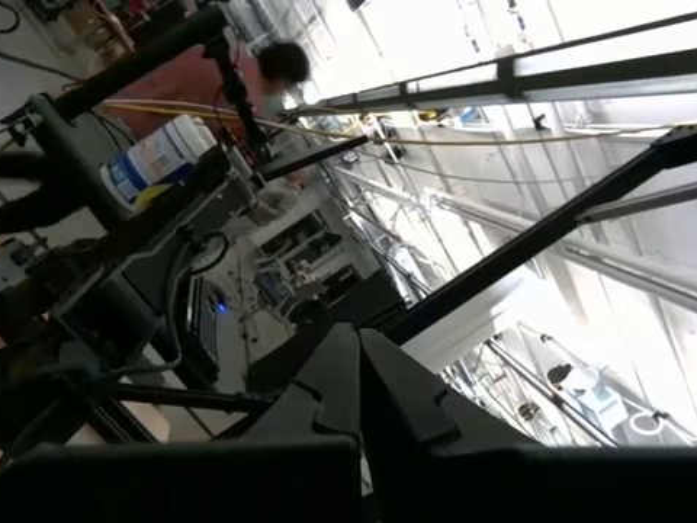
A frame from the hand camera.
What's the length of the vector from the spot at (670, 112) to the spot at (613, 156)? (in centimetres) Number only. 56
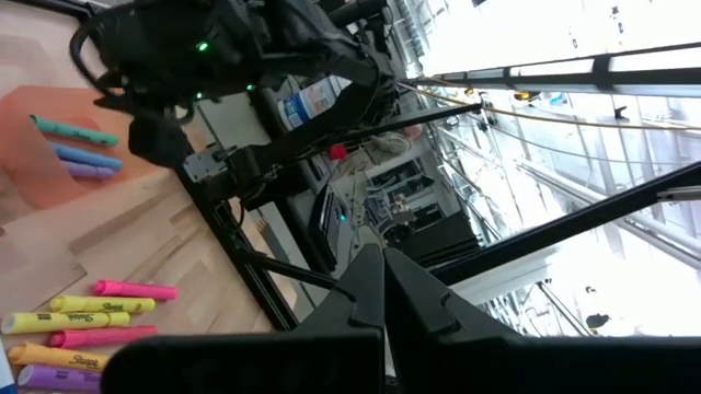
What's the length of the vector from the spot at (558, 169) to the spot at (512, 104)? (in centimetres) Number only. 89
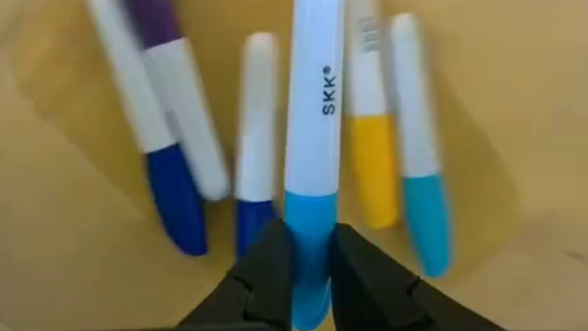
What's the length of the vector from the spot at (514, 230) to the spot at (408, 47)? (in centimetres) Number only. 8
